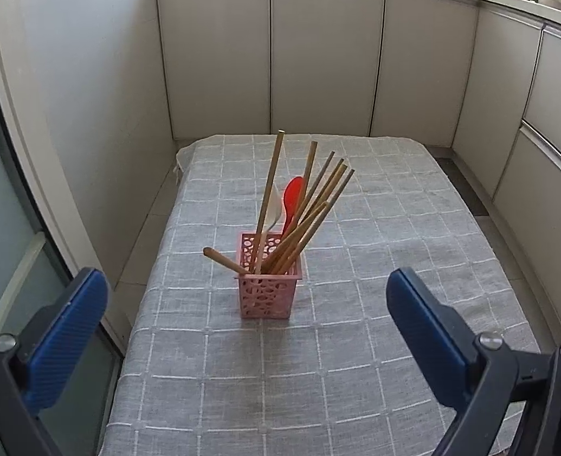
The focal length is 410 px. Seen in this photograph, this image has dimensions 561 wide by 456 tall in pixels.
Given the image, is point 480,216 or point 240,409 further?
point 480,216

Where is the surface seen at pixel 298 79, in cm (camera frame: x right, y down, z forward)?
(6.8, -48.5, 104.4)

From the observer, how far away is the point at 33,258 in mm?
305

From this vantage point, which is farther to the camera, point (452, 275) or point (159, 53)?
point (159, 53)

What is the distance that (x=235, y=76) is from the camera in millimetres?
1022

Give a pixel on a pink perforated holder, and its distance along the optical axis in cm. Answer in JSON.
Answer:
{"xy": [270, 289], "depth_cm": 36.9}

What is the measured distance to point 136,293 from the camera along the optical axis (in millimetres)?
736

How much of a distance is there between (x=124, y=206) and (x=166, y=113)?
412 millimetres

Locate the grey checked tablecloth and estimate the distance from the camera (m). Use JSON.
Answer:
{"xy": [369, 269], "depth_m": 0.490}

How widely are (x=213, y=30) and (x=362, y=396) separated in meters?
1.02

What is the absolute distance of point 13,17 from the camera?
7.76 inches

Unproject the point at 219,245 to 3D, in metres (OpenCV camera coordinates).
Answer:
(-0.093, 0.028, 0.514)

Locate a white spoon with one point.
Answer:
(272,209)

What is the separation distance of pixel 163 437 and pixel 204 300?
0.643 feet

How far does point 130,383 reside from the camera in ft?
1.09

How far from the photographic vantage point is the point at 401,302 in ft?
0.31

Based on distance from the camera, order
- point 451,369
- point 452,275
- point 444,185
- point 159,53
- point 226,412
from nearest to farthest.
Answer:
point 451,369
point 226,412
point 452,275
point 444,185
point 159,53

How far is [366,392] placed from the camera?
0.35m

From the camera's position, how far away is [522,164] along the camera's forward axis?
0.81 m

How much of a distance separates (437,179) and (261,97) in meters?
0.66
